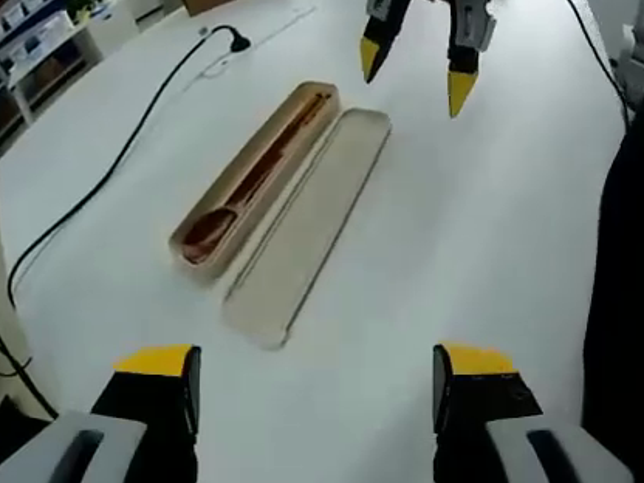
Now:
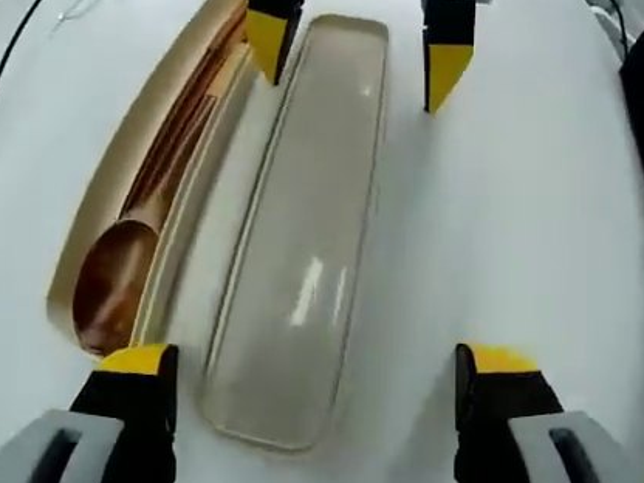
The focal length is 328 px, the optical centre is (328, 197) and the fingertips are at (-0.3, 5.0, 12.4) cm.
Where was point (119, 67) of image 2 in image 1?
[236, 124]
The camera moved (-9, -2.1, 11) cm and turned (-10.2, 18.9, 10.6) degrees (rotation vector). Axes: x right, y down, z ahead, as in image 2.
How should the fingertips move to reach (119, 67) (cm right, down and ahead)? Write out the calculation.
Same point in image 1: (236, 124)
Lens distortion: too large to triangulate
Depth ≈ 18.5 cm
Right of the camera ≈ -14.8 cm
Down from the camera ≈ -9.2 cm
From the fingertips = (right, down, depth) - fingertips = (-14.8, -9.2, 18.5) - (-0.3, 5.0, 12.4) = (-14.5, -14.2, 6.1) cm
Between the fingers? no
